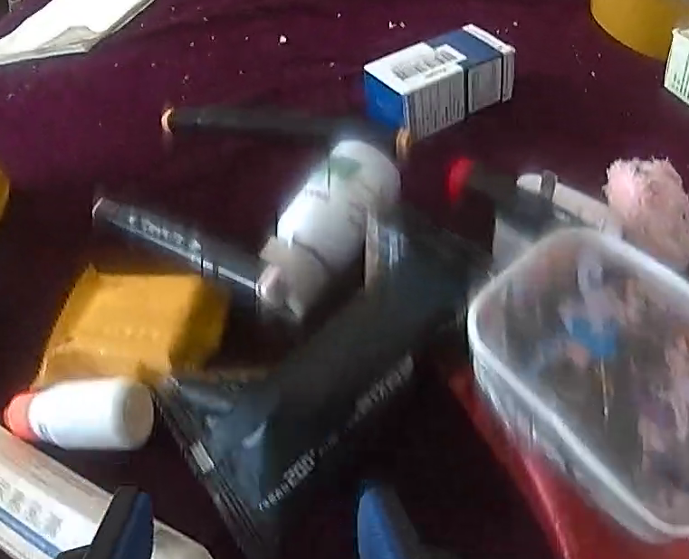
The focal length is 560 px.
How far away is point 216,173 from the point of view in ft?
0.938

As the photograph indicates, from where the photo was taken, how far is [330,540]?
0.558ft

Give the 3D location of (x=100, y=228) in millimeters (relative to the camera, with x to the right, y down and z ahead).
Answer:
(-128, -30, 276)

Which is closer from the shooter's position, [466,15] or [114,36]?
[466,15]

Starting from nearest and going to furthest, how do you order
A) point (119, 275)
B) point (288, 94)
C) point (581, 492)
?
point (581, 492), point (119, 275), point (288, 94)

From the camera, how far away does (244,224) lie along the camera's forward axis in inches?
10.25

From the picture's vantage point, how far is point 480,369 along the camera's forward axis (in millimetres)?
155

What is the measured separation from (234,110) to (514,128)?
0.495ft

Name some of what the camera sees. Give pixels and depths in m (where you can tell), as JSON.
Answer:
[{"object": "clear plastic tub", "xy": [626, 377]}, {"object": "black pouch", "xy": [327, 386], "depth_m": 0.165}, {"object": "orange cap", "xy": [20, 417], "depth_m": 0.192}]

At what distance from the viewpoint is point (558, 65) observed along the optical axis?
0.313m

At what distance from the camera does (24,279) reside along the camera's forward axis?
0.861 ft

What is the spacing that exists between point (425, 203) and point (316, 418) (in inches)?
5.03

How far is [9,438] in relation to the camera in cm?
19.7

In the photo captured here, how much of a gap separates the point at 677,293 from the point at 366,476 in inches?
4.70

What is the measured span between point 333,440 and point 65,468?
107 millimetres

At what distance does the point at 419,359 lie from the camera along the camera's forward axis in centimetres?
17.7

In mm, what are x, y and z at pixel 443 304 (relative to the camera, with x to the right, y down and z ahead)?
(32, 8, 181)

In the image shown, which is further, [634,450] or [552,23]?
[552,23]
